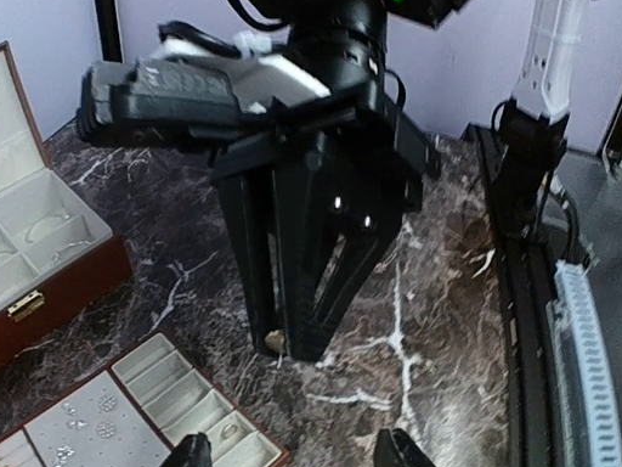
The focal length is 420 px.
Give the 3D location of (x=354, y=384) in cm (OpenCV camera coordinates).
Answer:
(3.8, 12.8, 33.8)

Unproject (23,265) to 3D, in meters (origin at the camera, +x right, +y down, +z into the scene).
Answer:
(-0.304, 0.035, 0.369)

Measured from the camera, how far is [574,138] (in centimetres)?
68.2

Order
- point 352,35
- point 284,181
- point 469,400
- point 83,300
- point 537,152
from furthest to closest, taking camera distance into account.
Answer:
point 537,152
point 83,300
point 469,400
point 352,35
point 284,181

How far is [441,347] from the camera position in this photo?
1.212 ft

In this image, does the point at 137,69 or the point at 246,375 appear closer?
the point at 137,69

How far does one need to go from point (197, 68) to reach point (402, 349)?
1.022 feet

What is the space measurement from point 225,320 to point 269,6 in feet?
0.920

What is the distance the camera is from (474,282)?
431 millimetres

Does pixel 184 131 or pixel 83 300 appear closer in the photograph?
pixel 184 131

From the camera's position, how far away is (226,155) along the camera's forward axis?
19.1 centimetres

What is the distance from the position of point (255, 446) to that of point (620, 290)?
0.468 meters

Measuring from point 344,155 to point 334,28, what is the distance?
0.076 metres

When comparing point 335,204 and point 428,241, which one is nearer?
point 335,204

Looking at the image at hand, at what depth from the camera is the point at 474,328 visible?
386mm

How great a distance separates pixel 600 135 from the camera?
663 millimetres

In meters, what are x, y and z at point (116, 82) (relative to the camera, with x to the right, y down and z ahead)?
(-0.059, -0.046, 0.111)

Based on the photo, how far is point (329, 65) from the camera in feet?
0.606

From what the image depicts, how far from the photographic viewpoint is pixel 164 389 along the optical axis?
300mm

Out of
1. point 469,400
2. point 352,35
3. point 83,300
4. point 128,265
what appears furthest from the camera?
point 128,265

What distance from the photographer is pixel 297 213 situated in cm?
15.6

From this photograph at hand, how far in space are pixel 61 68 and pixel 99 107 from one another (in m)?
0.706

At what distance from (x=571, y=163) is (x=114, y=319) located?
0.747 metres
